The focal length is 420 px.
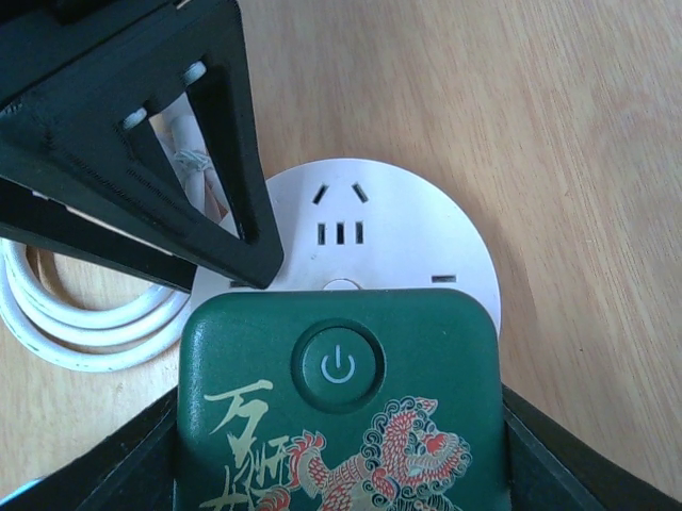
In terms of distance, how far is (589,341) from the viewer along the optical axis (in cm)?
15.3

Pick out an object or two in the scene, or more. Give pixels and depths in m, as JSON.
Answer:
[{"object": "dark green boxy plastic plug", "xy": [341, 405], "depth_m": 0.069}, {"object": "round white plastic socket disc", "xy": [410, 229], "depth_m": 0.136}]

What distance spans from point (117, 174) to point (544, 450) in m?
0.089

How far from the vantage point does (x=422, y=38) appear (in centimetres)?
18.0

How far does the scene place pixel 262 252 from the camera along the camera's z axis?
12.8 cm

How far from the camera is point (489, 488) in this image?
6.8 centimetres

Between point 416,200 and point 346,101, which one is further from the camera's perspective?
point 346,101

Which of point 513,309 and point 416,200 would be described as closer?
point 416,200

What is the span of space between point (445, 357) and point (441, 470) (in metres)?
0.018

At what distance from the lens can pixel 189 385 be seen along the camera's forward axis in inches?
2.76

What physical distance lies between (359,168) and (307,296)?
0.077m

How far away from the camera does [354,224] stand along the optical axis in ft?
0.450

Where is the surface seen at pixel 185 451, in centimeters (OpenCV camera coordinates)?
(-2.5, 3.3, 6.9)

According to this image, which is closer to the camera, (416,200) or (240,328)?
(240,328)

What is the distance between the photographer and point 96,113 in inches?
2.93

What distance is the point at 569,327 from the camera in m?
0.155

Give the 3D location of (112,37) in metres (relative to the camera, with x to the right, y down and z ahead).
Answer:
(-0.042, -0.040, 0.077)

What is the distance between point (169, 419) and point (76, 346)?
0.446 feet
